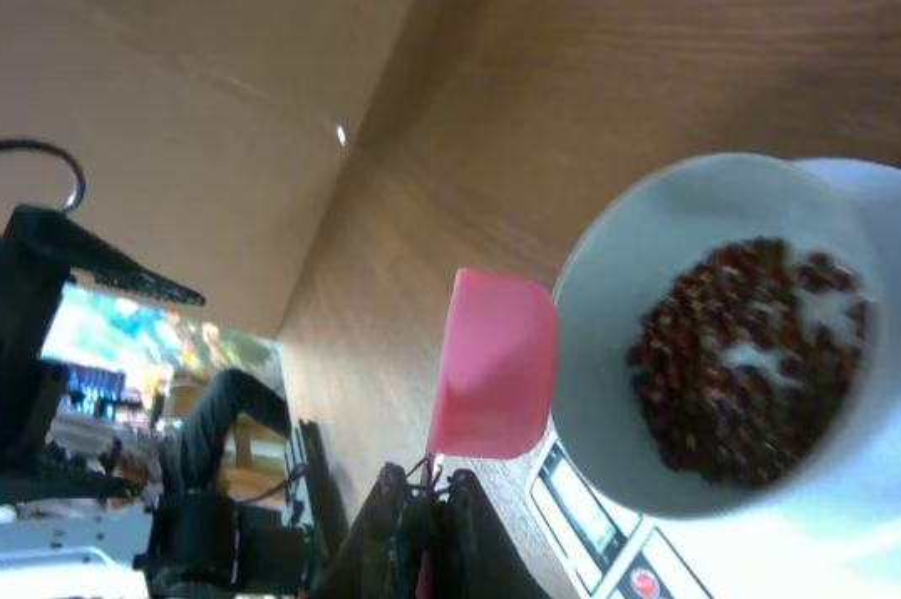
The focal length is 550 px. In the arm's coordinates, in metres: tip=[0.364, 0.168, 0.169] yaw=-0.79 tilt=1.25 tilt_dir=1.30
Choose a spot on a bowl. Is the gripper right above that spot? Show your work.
Bowl: pixel (724, 198)
Going straight down, the gripper lands at: (840, 550)
Offset right in the image: about 0.014 m, after correcting for the viewing angle (in raw pixels, the point is left of the landing spot)
Offset up in the image: about 0.112 m
Image right, in the arm's axes = (cos(yaw), sin(yaw)) = (cos(-0.79), sin(-0.79)) = (0.704, -0.710)
Image up, in the arm's axes = (-sin(yaw), cos(yaw)) = (0.710, 0.704)
Move = offset right * image right + offset up * image up = 0.014 * (0.704, -0.710) + 0.112 * (0.710, 0.704) = (0.089, 0.069) m
Target = tip + move = (0.364, 0.168) + (0.089, 0.069) = (0.453, 0.237) m
Distance to move = sqrt(0.089^2 + 0.069^2) = 0.113 m
Lined up (within 0.02 m)? 0.113 >= 0.02, so no
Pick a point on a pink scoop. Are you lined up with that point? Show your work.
Pink scoop: pixel (501, 328)
Going straight down, the gripper lands at: (840, 550)
Offset right in the image: about 0.010 m, after correcting for the viewing angle (in raw pixels, the point is left of the landing spot)
Offset up in the image: about 0.030 m
Image right, in the arm's axes = (cos(yaw), sin(yaw)) = (cos(-0.79), sin(-0.79)) = (0.704, -0.710)
Image up, in the arm's axes = (-sin(yaw), cos(yaw)) = (0.710, 0.704)
Move = offset right * image right + offset up * image up = 0.010 * (0.704, -0.710) + 0.030 * (0.710, 0.704) = (0.028, 0.014) m
Target = tip + move = (0.364, 0.168) + (0.028, 0.014) = (0.392, 0.182) m
Distance to move = sqrt(0.028^2 + 0.014^2) = 0.031 m
Lined up (within 0.02 m)? 0.031 >= 0.02, so no
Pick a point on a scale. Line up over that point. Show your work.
Scale: pixel (632, 556)
Going straight down, the gripper lands at: (840, 550)
Offset right in the image: about -0.091 m
Offset up in the image: about 0.006 m
Image right, in the arm's axes = (cos(yaw), sin(yaw)) = (cos(-0.79), sin(-0.79)) = (0.704, -0.710)
Image up, in the arm's axes = (-sin(yaw), cos(yaw)) = (0.710, 0.704)
Move = offset right * image right + offset up * image up = -0.091 * (0.704, -0.710) + 0.006 * (0.710, 0.704) = (-0.060, 0.069) m
Target = tip + move = (0.364, 0.168) + (-0.060, 0.069) = (0.304, 0.237) m
Distance to move = sqrt((-0.060)^2 + 0.069^2) = 0.091 m
Lined up to begin with (within 0.02 m)? 0.091 >= 0.02, so no
